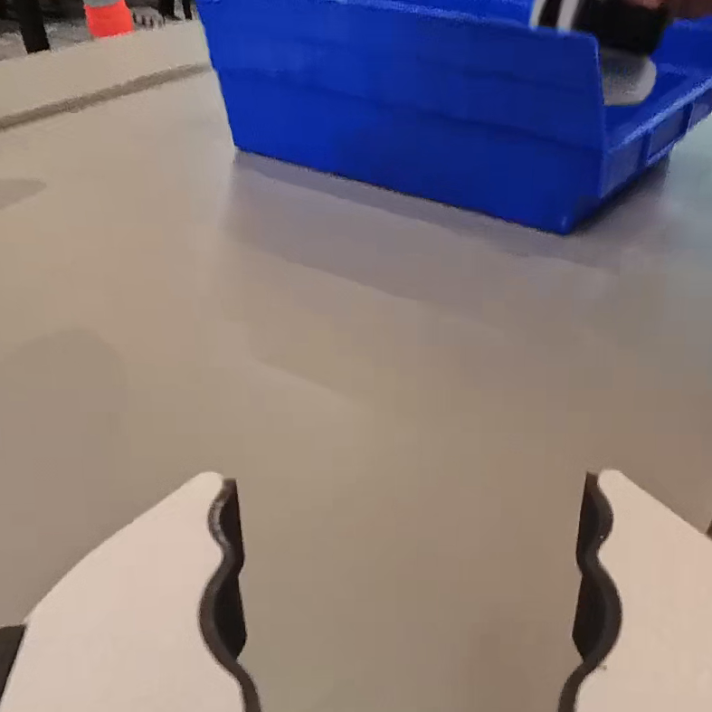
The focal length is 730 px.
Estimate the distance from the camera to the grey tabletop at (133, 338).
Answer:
36.1 centimeters
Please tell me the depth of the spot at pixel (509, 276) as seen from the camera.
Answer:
40.8 centimeters
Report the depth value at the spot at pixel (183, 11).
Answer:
344.8 centimeters
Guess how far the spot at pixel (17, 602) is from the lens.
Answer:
22.4 centimeters
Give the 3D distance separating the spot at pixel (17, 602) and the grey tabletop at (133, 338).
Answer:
15.9 centimeters
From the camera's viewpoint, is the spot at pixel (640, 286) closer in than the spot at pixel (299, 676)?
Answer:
no
